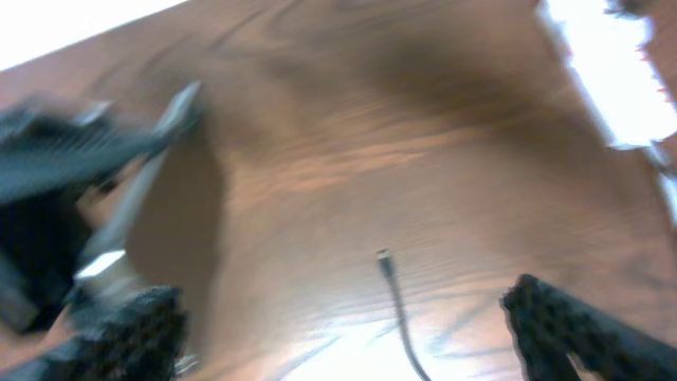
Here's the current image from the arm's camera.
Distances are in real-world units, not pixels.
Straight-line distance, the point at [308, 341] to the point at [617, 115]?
I get 44.5 centimeters.
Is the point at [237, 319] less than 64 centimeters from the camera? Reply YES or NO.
YES.
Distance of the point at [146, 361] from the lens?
Looks like 8.2 centimeters.
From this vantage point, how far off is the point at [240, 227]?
That's 45.6 centimeters.
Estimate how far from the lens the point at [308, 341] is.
About 41.6 centimeters.
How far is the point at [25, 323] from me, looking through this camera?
The camera is 17.4 centimeters from the point at [25, 323].
